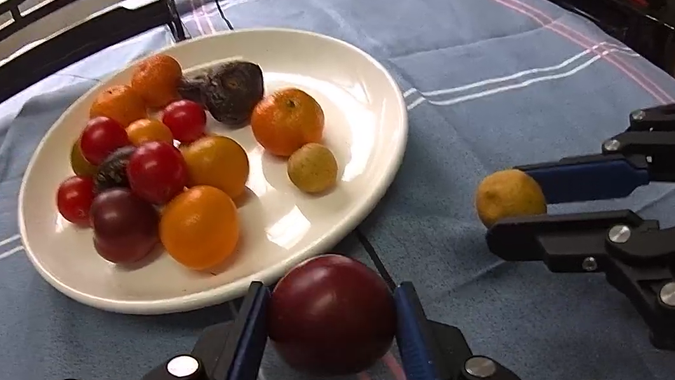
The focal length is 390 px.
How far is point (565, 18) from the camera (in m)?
0.353
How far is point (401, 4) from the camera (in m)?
0.413
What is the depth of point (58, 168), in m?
0.229
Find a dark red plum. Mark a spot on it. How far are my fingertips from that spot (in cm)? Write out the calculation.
Where the fingertips would meet: at (329, 298), depth ~ 13.1 cm
Dark red plum: at (332, 312), depth ~ 10.3 cm
Ahead = object depth - fingertip depth = 10.3 - 13.1 = -2.8 cm
Right of the fingertips ~ 0.1 cm
Down from the fingertips ~ -0.3 cm
Straight-line distance = sqrt(ahead**2 + right**2 + down**2) = sqrt((-2.8)**2 + 0.1**2 + (-0.3)**2) = 2.8 cm
